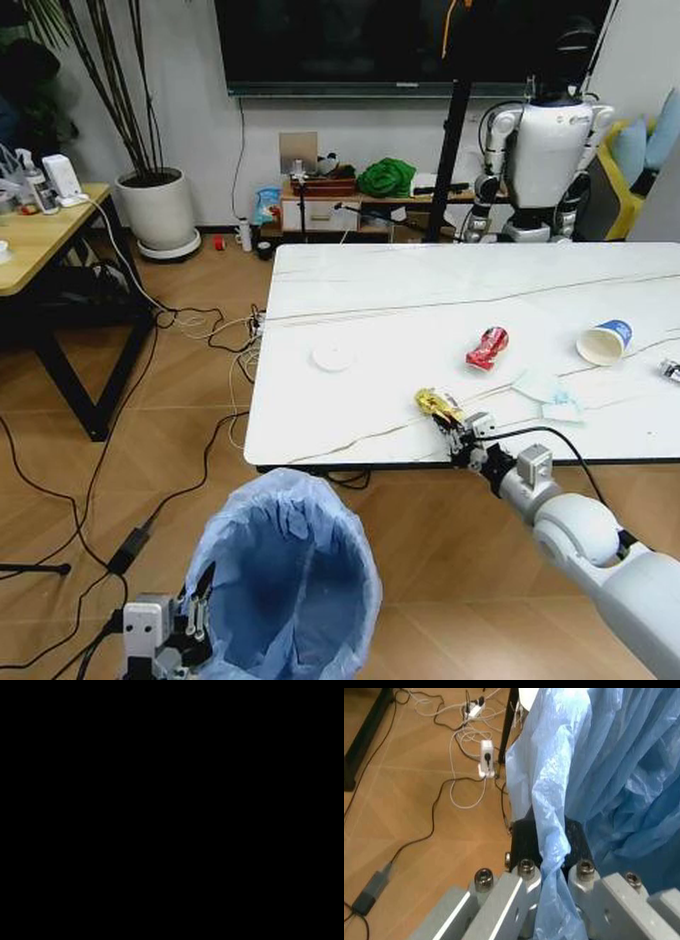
the spot at (524, 849) distance from lens	104 millimetres.
the spot at (430, 818) camera distance	1098 millimetres.
point-to-point distance the spot at (524, 849)–the spot at (462, 785)	1187 millimetres.
the spot at (547, 710) camera distance	102 millimetres.
the spot at (542, 760) camera range	96 millimetres.
Euclidean the spot at (430, 818)–the spot at (625, 822)	1049 millimetres.
the spot at (542, 760) → the spot at (547, 710) length	20 millimetres.
nearest pick (the spot at (625, 822), the spot at (462, 785))	The spot at (625, 822).
